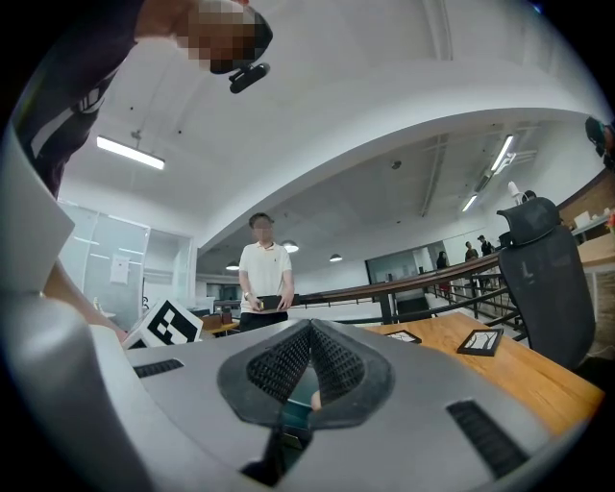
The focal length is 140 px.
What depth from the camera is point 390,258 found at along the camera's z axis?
5960mm

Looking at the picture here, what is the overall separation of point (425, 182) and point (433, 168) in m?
0.609

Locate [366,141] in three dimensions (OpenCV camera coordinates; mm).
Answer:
(569, -1028, 1203)

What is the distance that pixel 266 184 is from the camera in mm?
1935

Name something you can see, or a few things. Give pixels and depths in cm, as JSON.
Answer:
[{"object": "white shirt", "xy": [263, 273], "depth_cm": 122.9}]

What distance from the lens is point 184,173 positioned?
2621 millimetres

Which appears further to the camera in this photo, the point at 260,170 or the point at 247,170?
the point at 247,170

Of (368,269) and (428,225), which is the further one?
(368,269)

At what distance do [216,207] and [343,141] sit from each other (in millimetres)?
3023

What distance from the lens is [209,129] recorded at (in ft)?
6.599

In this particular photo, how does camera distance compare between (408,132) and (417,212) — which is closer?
(408,132)

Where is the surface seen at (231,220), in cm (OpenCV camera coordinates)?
(-135.5, -43.5, 232.9)

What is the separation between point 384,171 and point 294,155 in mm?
2592

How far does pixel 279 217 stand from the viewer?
4.415 metres

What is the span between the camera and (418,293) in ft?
17.746

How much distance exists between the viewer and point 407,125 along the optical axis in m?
0.999

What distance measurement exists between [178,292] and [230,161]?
3376 mm

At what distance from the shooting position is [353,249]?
252.99 inches
